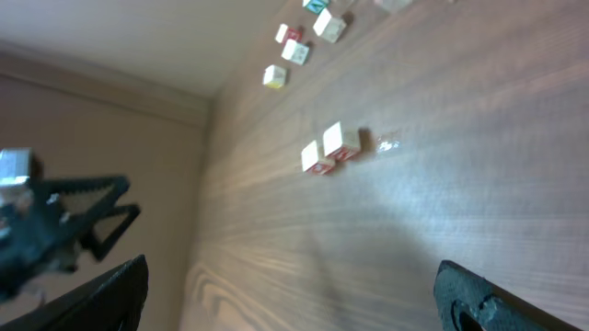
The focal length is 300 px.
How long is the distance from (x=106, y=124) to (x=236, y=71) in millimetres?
430

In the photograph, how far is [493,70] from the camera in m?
0.23

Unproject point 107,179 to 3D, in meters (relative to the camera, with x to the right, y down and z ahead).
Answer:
(-0.181, 0.015, 0.291)

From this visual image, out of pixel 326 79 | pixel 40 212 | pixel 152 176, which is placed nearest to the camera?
pixel 40 212

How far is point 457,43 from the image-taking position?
262 mm

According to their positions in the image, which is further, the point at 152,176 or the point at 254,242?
the point at 152,176

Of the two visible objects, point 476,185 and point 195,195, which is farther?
point 195,195

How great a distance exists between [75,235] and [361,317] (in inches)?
10.94

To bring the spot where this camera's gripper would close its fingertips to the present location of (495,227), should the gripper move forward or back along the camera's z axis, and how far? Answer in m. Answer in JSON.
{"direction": "forward", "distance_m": 0.115}

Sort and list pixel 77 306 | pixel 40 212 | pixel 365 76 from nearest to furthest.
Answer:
pixel 77 306
pixel 40 212
pixel 365 76

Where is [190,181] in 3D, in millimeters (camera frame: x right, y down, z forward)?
(-332, 55, 976)

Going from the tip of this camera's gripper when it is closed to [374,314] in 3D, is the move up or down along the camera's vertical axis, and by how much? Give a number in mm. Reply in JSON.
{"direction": "down", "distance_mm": 110}

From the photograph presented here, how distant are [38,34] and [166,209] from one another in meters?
0.57

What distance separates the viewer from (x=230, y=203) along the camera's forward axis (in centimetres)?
68.2

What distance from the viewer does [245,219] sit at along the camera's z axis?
1.960ft

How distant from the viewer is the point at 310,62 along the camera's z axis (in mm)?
486

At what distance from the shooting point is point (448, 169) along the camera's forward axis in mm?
249

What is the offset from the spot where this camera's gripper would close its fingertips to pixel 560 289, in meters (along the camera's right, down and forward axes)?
(0.159, 0.039, 0.080)

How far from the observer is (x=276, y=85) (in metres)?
0.56

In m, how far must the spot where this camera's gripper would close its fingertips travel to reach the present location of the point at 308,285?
0.31

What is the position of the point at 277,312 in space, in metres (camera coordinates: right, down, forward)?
(-0.020, 0.215, 0.433)

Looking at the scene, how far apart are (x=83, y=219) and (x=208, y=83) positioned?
2.523ft

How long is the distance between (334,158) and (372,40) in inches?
5.95

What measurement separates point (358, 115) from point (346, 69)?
0.255 feet

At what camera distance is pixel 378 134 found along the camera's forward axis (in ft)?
1.07

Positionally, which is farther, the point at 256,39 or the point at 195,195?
the point at 195,195

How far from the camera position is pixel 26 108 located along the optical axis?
2.631ft
